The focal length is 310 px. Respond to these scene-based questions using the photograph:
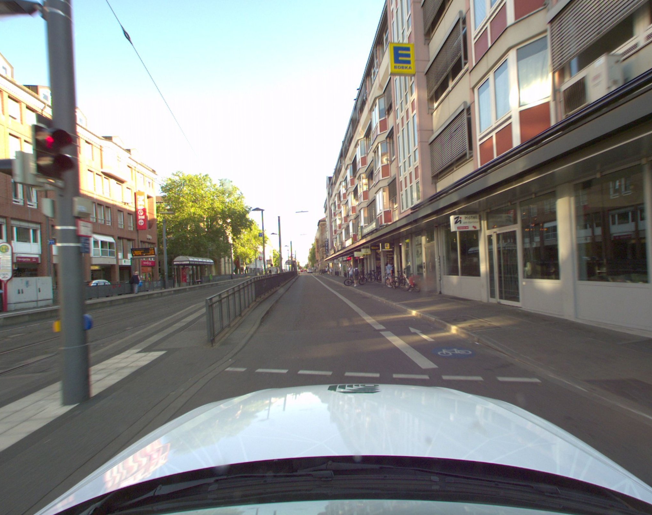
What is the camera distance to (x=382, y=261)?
23.1 m

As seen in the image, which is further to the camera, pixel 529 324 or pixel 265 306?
pixel 265 306

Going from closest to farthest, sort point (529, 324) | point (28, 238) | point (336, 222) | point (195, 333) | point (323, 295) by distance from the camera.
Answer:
point (529, 324) < point (195, 333) < point (323, 295) < point (28, 238) < point (336, 222)

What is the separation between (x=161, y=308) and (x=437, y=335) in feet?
44.3

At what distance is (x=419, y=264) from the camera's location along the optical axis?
1616cm

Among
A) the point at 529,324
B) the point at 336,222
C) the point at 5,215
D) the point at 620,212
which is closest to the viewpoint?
the point at 529,324

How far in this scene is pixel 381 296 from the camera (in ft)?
48.5

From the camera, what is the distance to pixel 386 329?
7.52 metres

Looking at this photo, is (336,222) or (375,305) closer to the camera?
(375,305)

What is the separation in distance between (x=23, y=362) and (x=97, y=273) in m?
40.3

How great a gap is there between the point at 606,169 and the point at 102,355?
10365 millimetres

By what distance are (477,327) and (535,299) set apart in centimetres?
231

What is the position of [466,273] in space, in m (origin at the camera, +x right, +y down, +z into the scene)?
(6.15, 0.69, 13.14)

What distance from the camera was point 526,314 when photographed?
24.3 ft

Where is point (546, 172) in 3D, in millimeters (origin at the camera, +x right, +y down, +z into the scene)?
(4392, -1652, 5901)

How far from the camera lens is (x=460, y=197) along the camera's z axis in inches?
352

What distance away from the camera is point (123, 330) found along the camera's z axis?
961cm

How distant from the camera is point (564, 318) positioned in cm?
662

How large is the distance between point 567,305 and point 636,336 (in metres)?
1.58

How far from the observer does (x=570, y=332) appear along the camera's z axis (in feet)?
18.3

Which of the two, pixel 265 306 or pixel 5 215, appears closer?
pixel 265 306

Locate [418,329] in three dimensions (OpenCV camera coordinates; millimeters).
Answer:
(2257, 1726, 7344)

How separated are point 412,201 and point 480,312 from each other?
283 inches
